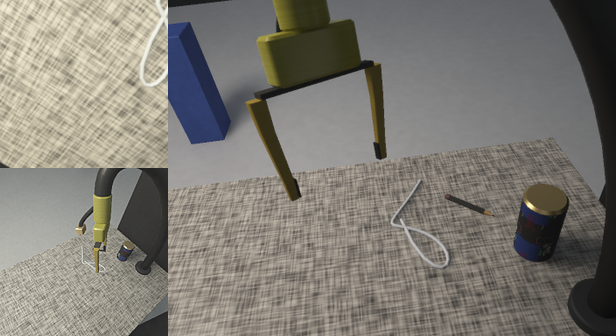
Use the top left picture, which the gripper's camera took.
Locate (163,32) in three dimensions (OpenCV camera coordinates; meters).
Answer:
(0.118, -0.076, 0.343)

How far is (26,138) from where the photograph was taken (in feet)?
1.364

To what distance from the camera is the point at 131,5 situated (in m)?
0.326

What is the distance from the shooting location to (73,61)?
1.173 feet

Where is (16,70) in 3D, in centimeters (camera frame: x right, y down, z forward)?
(-11.3, -2.2, 36.1)

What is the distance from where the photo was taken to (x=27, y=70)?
0.362 meters

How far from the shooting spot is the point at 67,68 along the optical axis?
0.362m

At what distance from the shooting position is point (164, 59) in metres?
0.360

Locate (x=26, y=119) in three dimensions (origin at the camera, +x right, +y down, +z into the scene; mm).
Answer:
(-106, 65, 400)

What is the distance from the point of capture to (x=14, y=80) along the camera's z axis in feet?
1.209

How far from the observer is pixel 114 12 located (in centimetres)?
32.9

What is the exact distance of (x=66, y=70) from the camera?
363 mm
